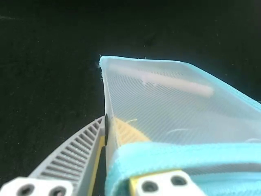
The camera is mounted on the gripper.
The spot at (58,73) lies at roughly 28 cm from the camera.
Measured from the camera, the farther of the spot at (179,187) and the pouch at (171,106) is the pouch at (171,106).
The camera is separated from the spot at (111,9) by 33 cm.
